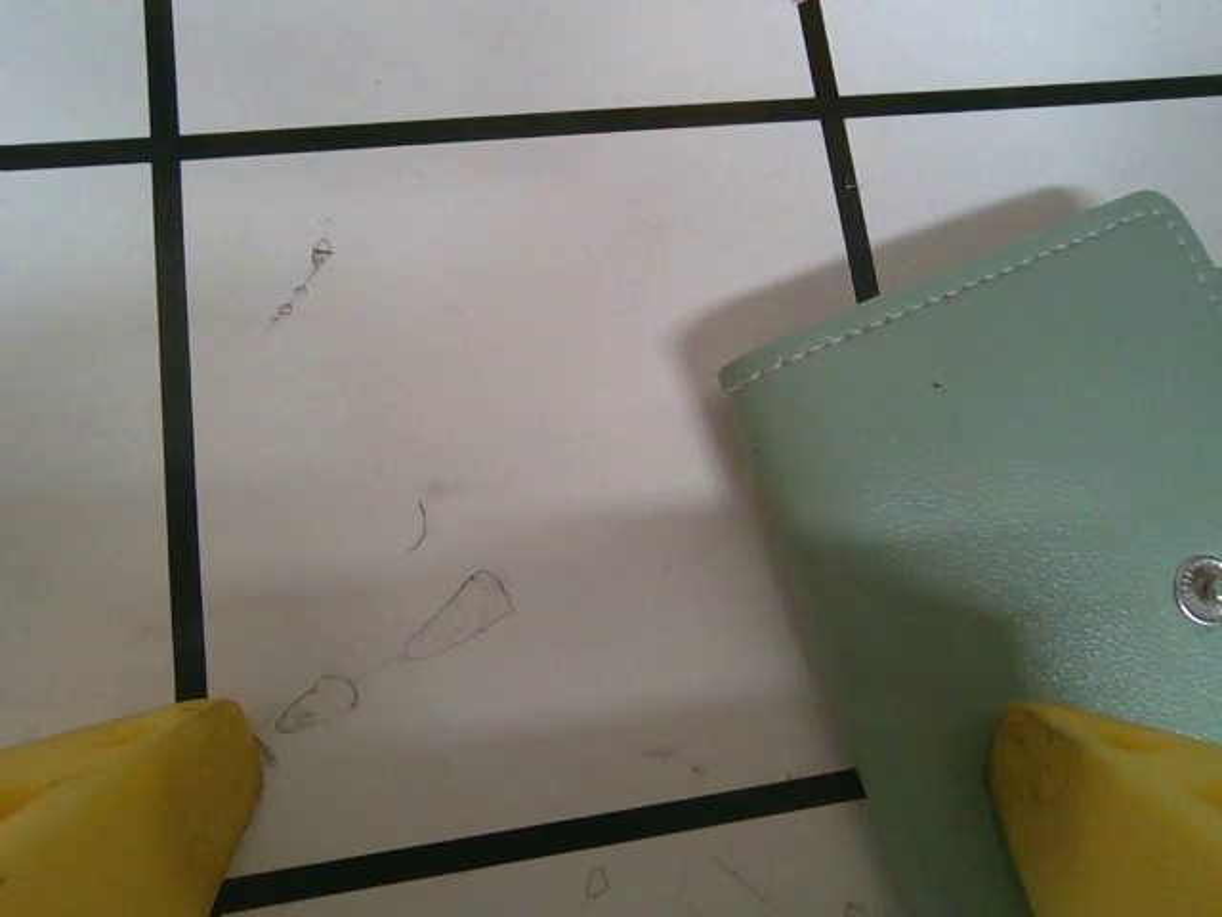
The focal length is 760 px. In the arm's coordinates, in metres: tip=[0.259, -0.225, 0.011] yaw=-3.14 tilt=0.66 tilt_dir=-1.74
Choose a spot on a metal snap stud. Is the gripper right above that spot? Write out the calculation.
Metal snap stud: pixel (1200, 589)
Where the gripper would land: (612, 730)
Error right in the picture ≈ 0.073 m
Error up in the picture ≈ 0.018 m
Picture right, in the arm's axes = (cos(yaw), sin(yaw)) = (cos(-3.14), sin(-3.14)) = (-1.000, -0.002)
Picture up, in the arm's axes = (-sin(yaw), cos(yaw)) = (0.002, -1.000)
Move = error right × picture right + error up × picture up = 0.073 × (-1.000, -0.002) + 0.018 × (0.002, -1.000) = (-0.073, -0.018) m
Goal = tip + move = (0.259, -0.225) + (-0.073, -0.018) = (0.186, -0.243) m
Distance to move = √((-0.073)² + (-0.018)²) = 0.075 m
Lined up (within 0.02 m)? 0.075 ≥ 0.02, so no
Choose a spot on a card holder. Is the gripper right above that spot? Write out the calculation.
Card holder: pixel (993, 497)
Where the gripper would land: (612, 730)
Error right in the picture ≈ 0.047 m
Error up in the picture ≈ 0.030 m
Picture right, in the arm's axes = (cos(yaw), sin(yaw)) = (cos(-3.14), sin(-3.14)) = (-1.000, -0.002)
Picture up, in the arm's axes = (-sin(yaw), cos(yaw)) = (0.002, -1.000)
Move = error right × picture right + error up × picture up = 0.047 × (-1.000, -0.002) + 0.030 × (0.002, -1.000) = (-0.047, -0.030) m
Goal = tip + move = (0.259, -0.225) + (-0.047, -0.030) = (0.212, -0.255) m
Distance to move = √((-0.047)² + (-0.030)²) = 0.056 m
Lined up (within 0.02 m)? 0.056 ≥ 0.02, so no
